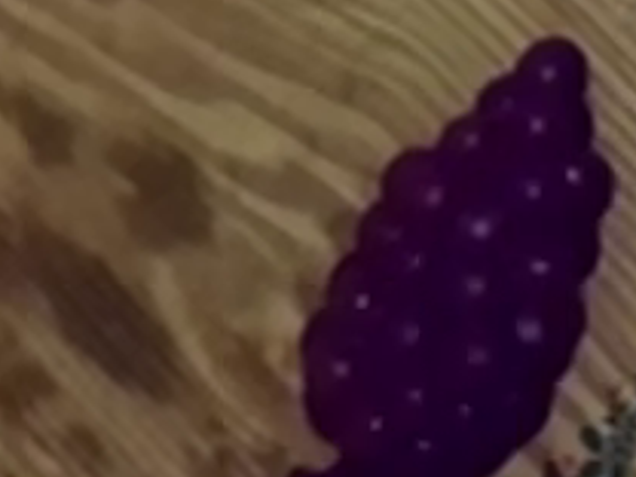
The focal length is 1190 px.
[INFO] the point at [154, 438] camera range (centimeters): 36.2
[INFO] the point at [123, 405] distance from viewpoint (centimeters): 36.6
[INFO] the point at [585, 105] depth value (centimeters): 33.1
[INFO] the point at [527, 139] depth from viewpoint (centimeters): 33.2
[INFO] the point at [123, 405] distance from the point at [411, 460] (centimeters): 9.3
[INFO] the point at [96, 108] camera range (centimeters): 37.5
